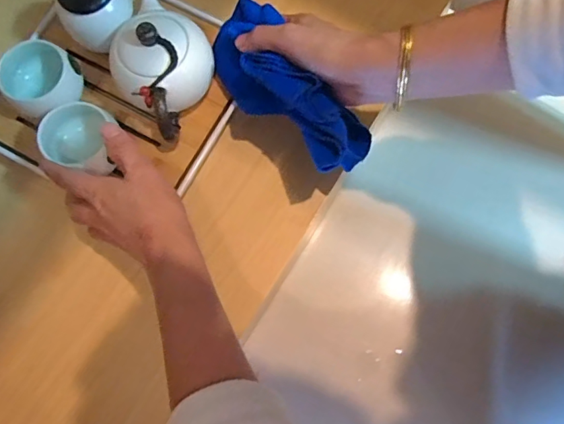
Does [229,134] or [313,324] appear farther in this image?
[313,324]

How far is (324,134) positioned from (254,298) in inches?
5.98

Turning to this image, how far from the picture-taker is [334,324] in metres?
0.483

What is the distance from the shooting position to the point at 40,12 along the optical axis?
0.494 metres

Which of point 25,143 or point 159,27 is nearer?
point 159,27

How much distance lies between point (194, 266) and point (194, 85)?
0.577 feet

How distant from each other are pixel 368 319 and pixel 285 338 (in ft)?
0.305

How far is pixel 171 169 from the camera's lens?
0.401 metres

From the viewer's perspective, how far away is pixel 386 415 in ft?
1.502

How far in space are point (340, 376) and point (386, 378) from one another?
0.050 metres

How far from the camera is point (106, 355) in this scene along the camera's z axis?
0.392 meters

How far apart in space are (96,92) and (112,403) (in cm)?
27.4

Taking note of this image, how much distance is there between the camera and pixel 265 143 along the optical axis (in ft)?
1.416

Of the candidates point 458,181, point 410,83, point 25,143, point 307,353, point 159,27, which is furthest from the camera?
point 458,181

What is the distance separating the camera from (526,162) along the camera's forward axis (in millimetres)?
521

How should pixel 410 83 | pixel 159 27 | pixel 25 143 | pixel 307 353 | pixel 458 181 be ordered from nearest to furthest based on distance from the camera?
pixel 410 83 → pixel 159 27 → pixel 25 143 → pixel 307 353 → pixel 458 181

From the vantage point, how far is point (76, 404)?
38.3 centimetres

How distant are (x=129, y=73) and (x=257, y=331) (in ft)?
0.873

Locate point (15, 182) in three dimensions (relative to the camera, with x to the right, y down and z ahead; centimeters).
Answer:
(-24.8, -2.8, 43.4)

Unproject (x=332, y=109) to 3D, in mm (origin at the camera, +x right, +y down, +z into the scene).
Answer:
(39, -79, 359)

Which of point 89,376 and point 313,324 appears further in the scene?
point 313,324

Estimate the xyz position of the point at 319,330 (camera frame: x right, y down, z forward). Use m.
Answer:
(0.039, 0.124, 0.478)

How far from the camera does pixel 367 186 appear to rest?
1.647 ft
